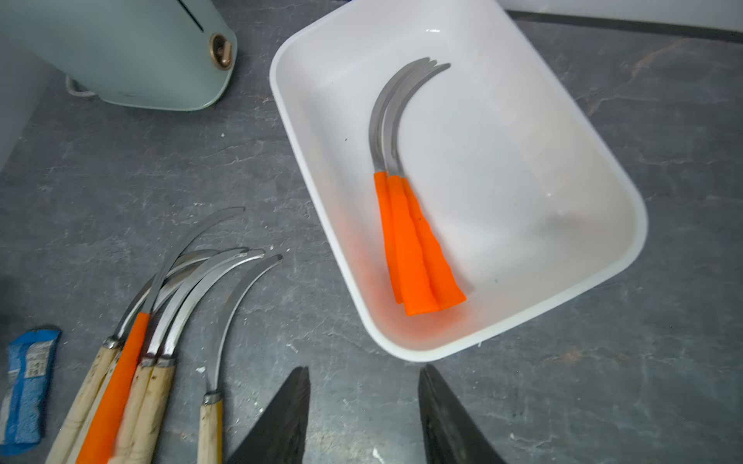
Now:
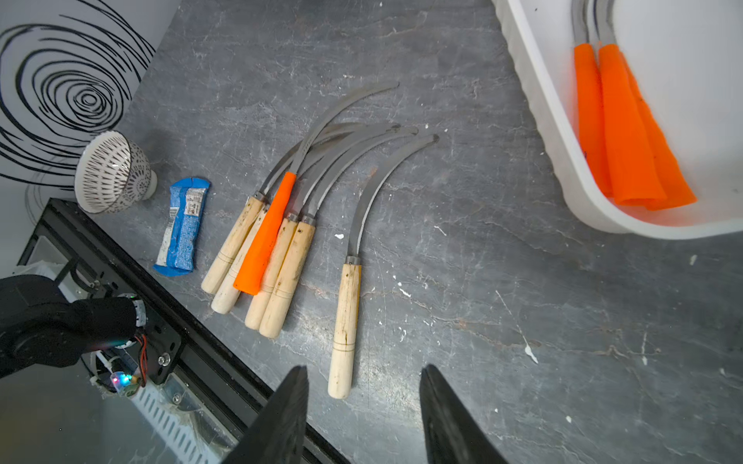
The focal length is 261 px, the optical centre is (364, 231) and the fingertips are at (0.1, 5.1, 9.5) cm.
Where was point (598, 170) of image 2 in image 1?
[395, 286]
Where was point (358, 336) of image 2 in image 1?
out of view
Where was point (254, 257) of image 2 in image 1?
[103, 419]
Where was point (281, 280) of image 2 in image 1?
[134, 439]
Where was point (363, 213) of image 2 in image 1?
[219, 343]
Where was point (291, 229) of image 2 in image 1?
[146, 377]
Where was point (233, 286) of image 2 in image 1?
[77, 461]
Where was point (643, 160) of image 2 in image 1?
[418, 279]
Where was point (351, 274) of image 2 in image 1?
[207, 416]
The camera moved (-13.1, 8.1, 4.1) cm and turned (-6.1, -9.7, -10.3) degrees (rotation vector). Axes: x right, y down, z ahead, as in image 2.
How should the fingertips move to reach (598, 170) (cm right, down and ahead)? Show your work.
Same point in image 1: (395, 286)
Lens distortion: small
Without the rotation = (395, 286) rotated by (6.1, 9.7, 10.3) degrees = (432, 268)
Disparity in x = 432 - 598 = -166 px
Pixels from centre = 432 - 364 = 68 px
Depth = (focal length * move right - pixels from centre * move ahead) / disparity = (261 * (-13.1) - 68 * 4.1) / (-166) = (-3419.1 - 278.8) / (-166) = -3697.9 / (-166) = 22.3 cm
Right of the camera ~ 20.0 cm
Down from the camera ~ -4.9 cm
Offset = (right, down, depth) - fingertips = (20.0, -4.9, 22.3) - (0.1, 5.1, 9.5) = (19.9, -10.0, 12.8) cm
Would the fingertips close on that exact spot? no
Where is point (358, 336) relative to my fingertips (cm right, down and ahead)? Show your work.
Same point in image 1: out of view, so can't triangulate
Estimated depth ~ 29.0 cm
Right of the camera ~ -0.7 cm
Down from the camera ~ 10.8 cm
Offset = (right, down, depth) - fingertips = (-0.7, 10.8, 29.0) - (0.1, 5.1, 9.5) = (-0.8, 5.7, 19.5) cm
Would the fingertips close on that exact spot? no
